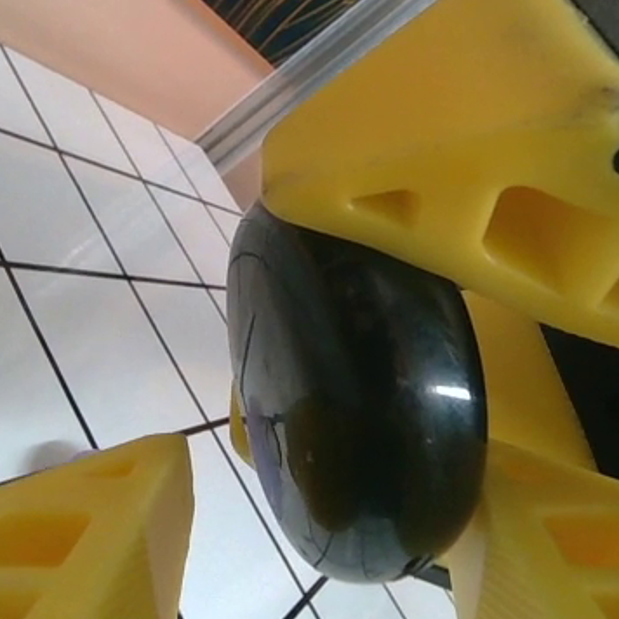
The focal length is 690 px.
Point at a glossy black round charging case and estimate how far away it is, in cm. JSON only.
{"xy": [353, 404], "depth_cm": 6.6}
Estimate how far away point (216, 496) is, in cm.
34.0
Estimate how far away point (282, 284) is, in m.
0.074
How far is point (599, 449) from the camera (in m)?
0.116
